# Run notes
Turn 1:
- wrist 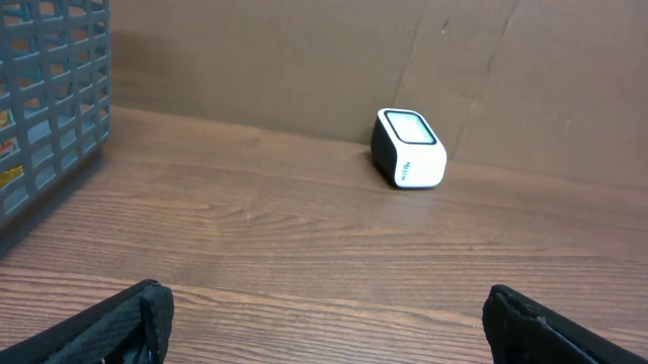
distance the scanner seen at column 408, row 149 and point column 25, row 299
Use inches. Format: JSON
{"result_in": 17.5}
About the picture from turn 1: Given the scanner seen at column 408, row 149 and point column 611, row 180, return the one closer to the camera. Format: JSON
{"result": "scanner seen at column 408, row 149"}
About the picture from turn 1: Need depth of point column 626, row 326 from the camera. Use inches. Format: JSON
{"result_in": 13.4}
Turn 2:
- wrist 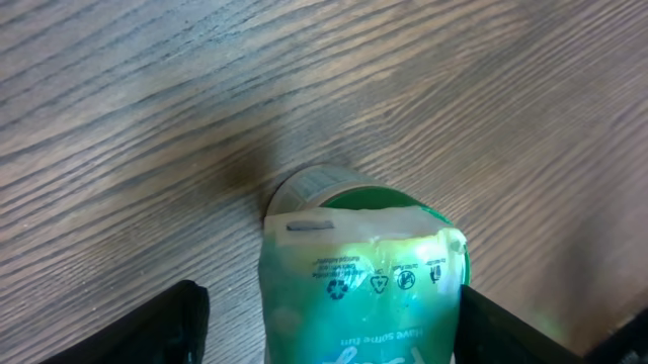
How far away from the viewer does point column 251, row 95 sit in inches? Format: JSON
{"result_in": 6.5}
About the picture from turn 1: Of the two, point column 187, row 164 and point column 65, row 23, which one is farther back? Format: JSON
{"result": "point column 187, row 164"}
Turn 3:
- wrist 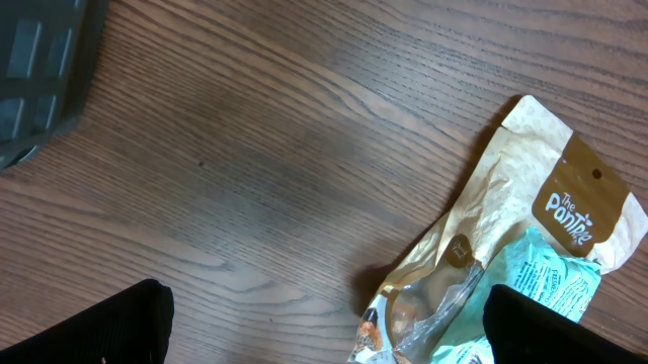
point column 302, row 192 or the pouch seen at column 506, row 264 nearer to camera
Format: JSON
{"result": "pouch seen at column 506, row 264"}
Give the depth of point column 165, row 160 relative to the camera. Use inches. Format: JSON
{"result_in": 9.1}
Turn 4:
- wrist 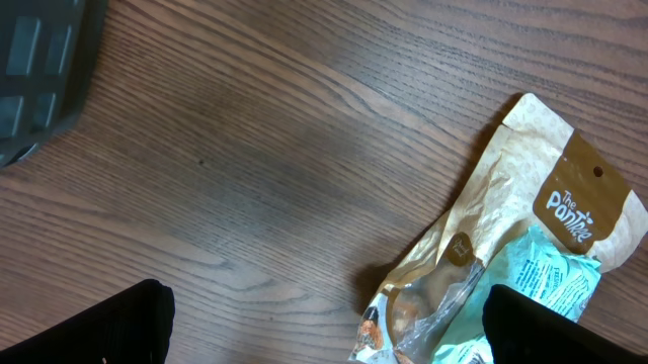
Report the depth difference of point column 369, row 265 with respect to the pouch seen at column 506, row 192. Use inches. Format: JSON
{"result_in": 1.9}
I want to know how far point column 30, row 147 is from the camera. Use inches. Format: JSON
{"result_in": 7.7}
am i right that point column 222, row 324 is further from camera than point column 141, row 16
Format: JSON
{"result": true}
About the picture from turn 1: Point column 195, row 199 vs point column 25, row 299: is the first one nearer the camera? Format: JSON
{"result": false}
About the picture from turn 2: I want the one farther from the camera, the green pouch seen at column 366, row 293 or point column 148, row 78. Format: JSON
{"result": "point column 148, row 78"}
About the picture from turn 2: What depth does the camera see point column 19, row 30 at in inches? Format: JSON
{"result_in": 5.2}
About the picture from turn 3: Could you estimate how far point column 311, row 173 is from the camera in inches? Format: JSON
{"result_in": 9.3}
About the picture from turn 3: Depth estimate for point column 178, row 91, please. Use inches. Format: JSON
{"result_in": 8.6}
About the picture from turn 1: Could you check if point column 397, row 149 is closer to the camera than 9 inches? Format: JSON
{"result": false}
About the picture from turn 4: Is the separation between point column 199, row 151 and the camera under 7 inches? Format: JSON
{"result": false}
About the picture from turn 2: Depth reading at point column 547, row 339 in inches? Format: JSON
{"result_in": 2.5}
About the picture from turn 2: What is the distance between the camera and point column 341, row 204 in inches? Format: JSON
{"result_in": 4.7}
